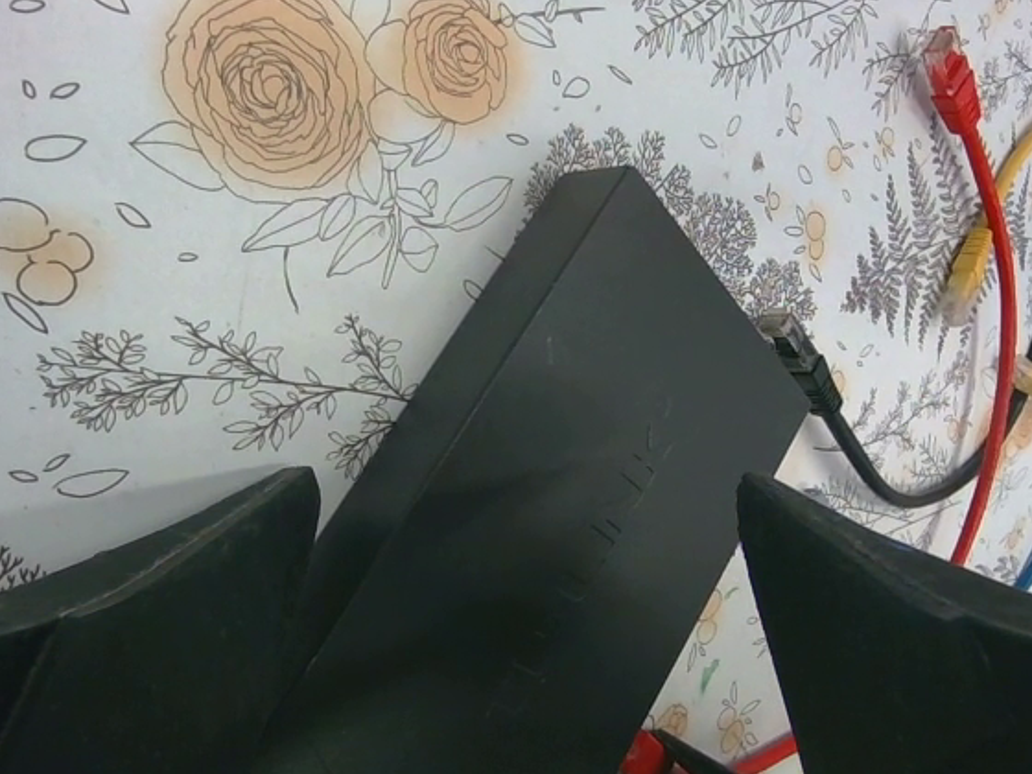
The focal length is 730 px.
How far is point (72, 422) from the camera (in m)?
0.125
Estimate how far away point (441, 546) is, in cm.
14.5
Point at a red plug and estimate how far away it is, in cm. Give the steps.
Position in the image: (948, 70)
Edges: (939, 27), (964, 133)
Apparent span = sqrt((964 - 939)**2 + (133 - 27)**2) = 109 px
Physical span ~ 4.0 cm
Distance = focal length * physical span / apparent span = 730 * 4.0 / 109 = 26.8 cm
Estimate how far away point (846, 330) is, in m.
0.264
